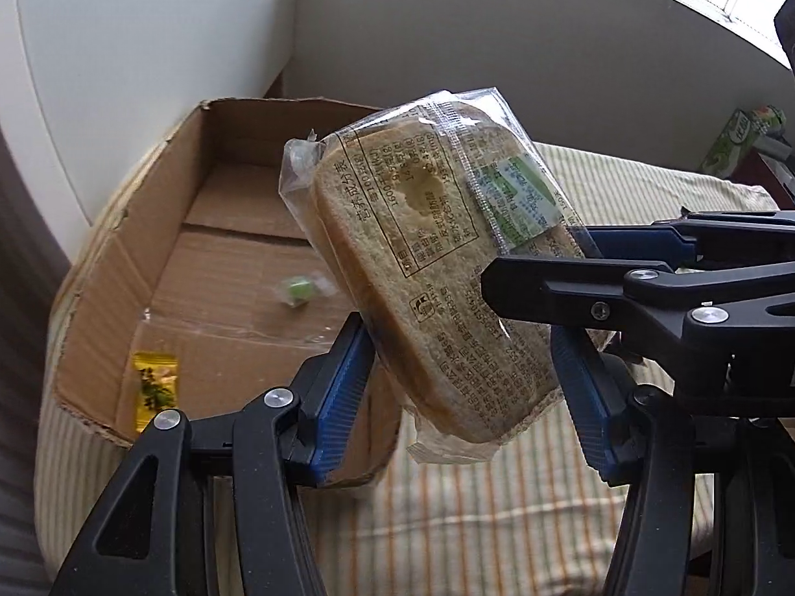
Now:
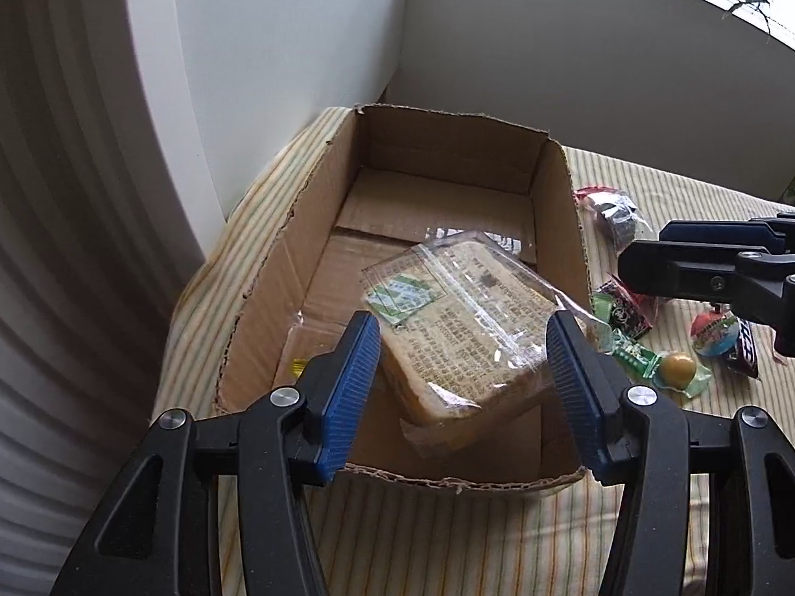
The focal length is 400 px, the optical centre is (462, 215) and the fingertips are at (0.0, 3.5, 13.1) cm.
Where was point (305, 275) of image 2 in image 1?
[150, 272]
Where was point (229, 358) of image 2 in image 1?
[65, 353]
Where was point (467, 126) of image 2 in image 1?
[311, 112]
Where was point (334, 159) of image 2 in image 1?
[176, 158]
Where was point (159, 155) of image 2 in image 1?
[10, 159]
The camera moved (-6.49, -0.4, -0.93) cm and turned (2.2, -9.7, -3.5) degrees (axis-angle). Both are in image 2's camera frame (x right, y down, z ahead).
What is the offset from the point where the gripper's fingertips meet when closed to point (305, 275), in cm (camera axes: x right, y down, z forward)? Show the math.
Same point in image 1: (150, 272)
Lens distortion: too large to triangulate
Estimated depth ≈ 22.9 cm
Right of the camera ≈ -9.6 cm
Down from the camera ≈ 3.6 cm
From the fingertips = (right, down, depth) - fingertips = (-9.6, 3.6, 22.9) - (0.0, 3.5, 13.1) = (-9.6, 0.1, 9.8) cm
Between the fingers? no
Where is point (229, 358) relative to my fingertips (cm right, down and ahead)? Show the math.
Same point in image 1: (65, 353)
Lens distortion: too large to triangulate
Estimated depth ≈ 13.9 cm
Right of the camera ≈ -9.8 cm
Down from the camera ≈ 6.0 cm
From the fingertips = (right, down, depth) - fingertips = (-9.8, 6.0, 13.9) - (0.0, 3.5, 13.1) = (-9.8, 2.5, 0.8) cm
Between the fingers? no
